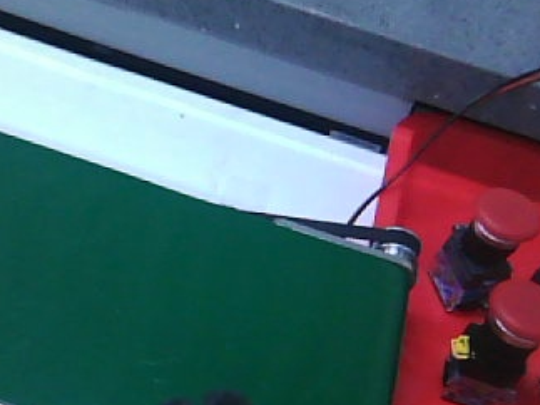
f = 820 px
How far back from the lens is the red button at (509,218)? I need it in millimeters. Tell me briefly. The red button at (509,218) sits 455 millimetres from the camera.
For the red button at (509,218), is its width over 70 millimetres? no
